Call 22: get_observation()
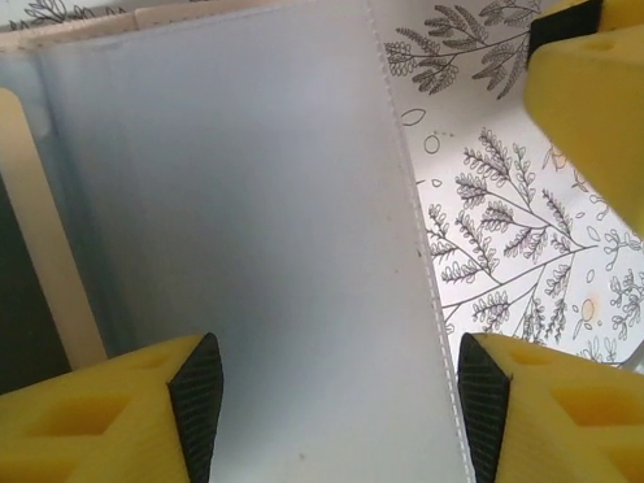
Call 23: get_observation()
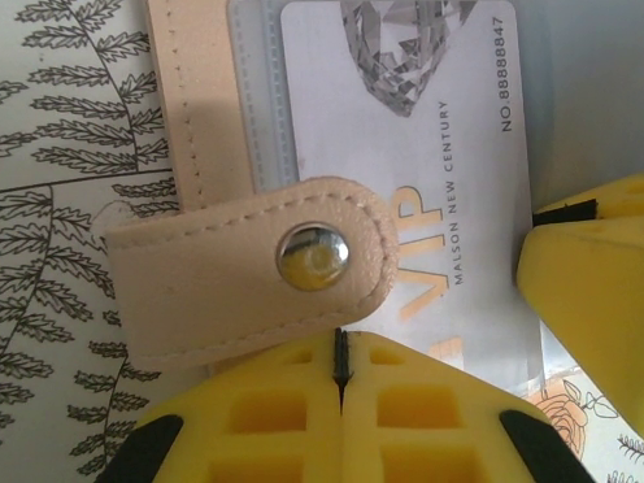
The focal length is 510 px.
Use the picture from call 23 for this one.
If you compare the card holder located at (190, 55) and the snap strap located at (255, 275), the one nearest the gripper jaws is the snap strap.
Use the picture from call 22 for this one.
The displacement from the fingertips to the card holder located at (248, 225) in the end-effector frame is 1 inch left, 0 inches up and 1 inch forward.
